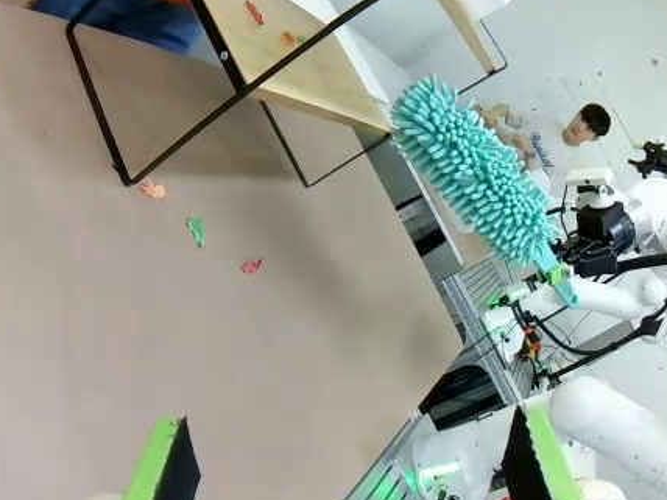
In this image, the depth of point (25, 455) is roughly 11.3 inches.
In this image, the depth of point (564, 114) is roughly 137.8 inches.
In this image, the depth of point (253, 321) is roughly 22.7 inches.
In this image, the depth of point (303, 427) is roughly 21.7 inches.
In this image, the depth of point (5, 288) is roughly 13.4 inches.
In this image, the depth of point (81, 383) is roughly 14.0 inches.
